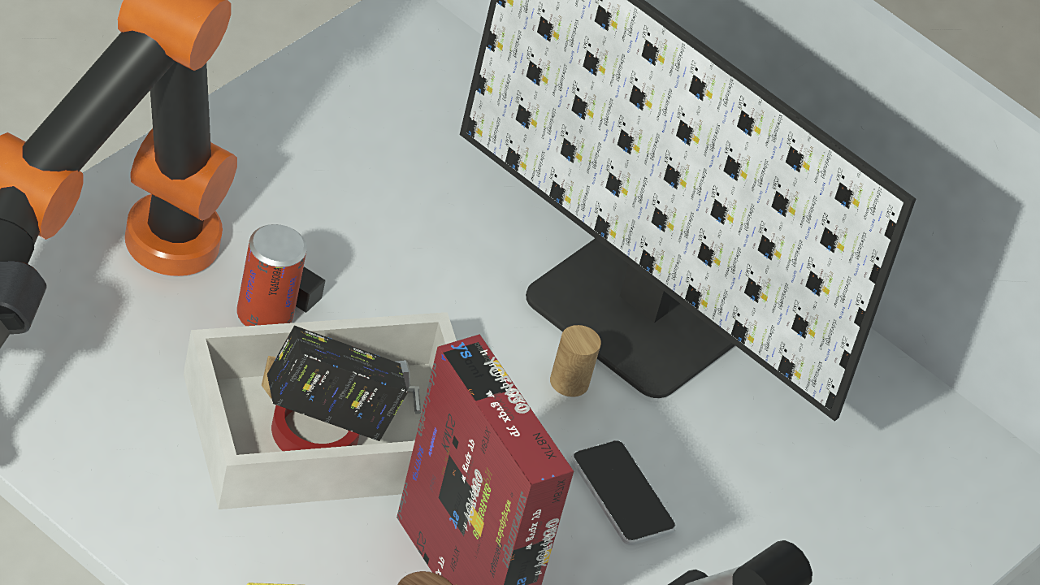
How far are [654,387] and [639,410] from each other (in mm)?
36

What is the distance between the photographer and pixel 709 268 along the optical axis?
15.206ft

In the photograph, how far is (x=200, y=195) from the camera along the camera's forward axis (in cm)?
459.5

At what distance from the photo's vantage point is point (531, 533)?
4261mm

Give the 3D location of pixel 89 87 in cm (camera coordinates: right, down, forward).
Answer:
(-46.4, -22.1, 436.2)

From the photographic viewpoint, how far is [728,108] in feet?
14.709

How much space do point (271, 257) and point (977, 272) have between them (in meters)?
0.814

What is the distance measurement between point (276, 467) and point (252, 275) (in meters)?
0.267

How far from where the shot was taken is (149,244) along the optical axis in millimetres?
4674

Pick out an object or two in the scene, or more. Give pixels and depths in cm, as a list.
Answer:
- block (309,290): 467.4 cm
- can (271,276): 458.3 cm

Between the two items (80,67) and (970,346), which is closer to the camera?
(970,346)

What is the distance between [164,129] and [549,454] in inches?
24.62

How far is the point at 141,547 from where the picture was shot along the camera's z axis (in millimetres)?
4412

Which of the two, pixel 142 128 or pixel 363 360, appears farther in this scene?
pixel 142 128

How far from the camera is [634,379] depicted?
4698 mm

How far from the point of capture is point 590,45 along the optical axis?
4590 mm

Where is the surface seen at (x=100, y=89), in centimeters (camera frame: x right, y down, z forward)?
(-45.2, -21.8, 435.7)

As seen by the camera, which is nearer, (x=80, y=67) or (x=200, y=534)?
(x=200, y=534)
